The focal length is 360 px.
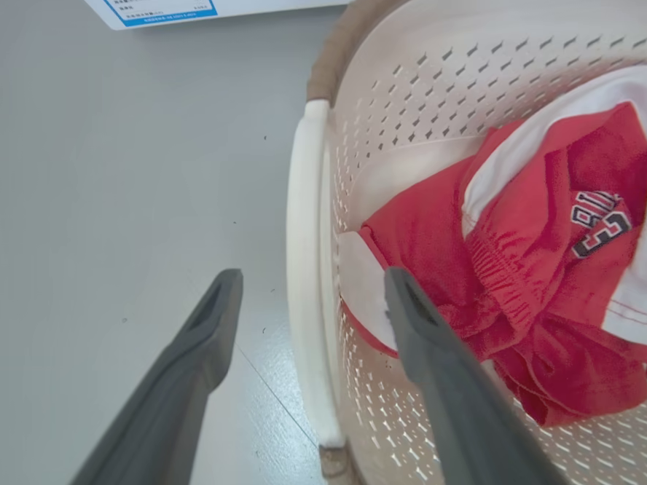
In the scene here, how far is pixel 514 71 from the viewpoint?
0.610 ft

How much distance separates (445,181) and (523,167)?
48mm

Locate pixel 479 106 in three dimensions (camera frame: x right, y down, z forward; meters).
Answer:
(0.094, -0.082, 0.211)

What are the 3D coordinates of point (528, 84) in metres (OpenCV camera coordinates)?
(0.115, -0.088, 0.195)

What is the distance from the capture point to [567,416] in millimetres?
207

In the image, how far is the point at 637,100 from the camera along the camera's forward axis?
182mm

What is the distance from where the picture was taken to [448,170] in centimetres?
23.2

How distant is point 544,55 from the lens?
176mm

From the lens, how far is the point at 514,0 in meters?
0.144

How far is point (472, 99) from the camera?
0.675ft

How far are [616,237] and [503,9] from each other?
0.127 m

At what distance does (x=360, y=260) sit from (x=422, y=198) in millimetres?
62

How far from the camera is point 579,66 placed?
0.599ft

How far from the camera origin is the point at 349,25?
0.410 feet

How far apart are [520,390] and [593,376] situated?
41mm

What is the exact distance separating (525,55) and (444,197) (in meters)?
0.086

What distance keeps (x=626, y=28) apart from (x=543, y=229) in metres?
0.102

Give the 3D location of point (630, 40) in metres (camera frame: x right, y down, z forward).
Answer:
(0.150, -0.099, 0.165)
